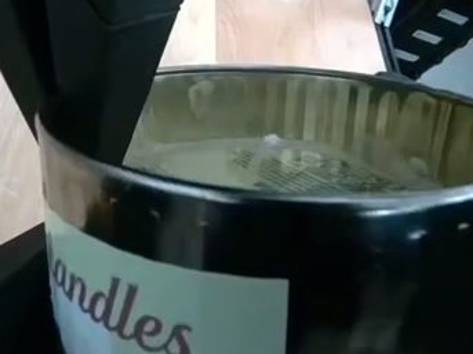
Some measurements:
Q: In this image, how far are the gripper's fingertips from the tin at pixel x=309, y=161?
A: 0.027m, roughly.
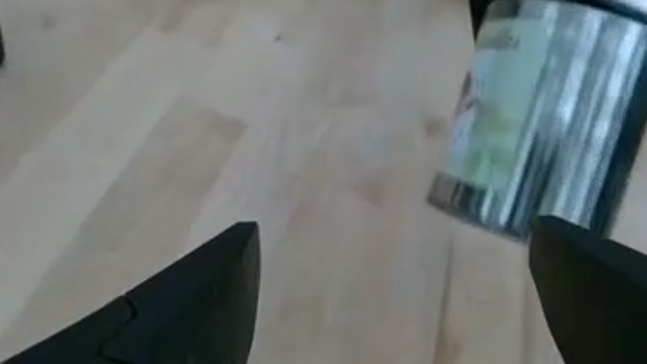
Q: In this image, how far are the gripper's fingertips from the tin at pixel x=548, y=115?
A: 0.125m, roughly.
